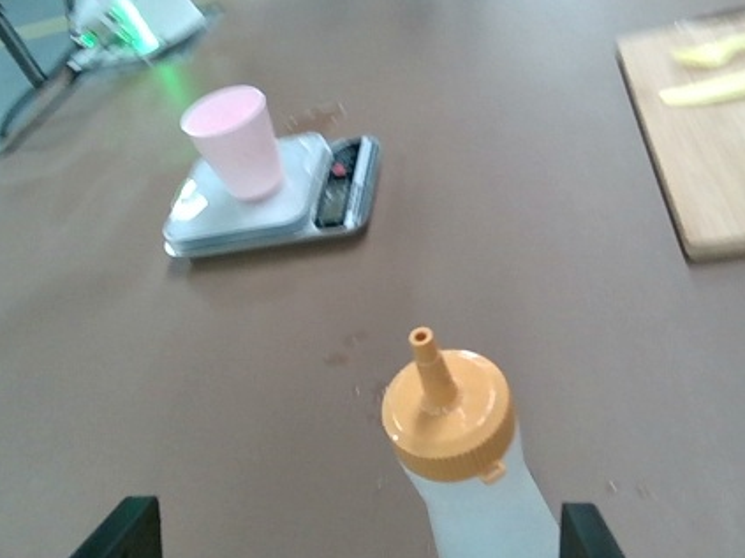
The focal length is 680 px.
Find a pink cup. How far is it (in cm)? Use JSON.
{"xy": [228, 127], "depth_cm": 57.7}
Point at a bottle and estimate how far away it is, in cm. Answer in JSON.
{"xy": [451, 426], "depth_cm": 26.4}
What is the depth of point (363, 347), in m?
0.529
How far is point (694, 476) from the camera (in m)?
0.392
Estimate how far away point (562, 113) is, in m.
0.691
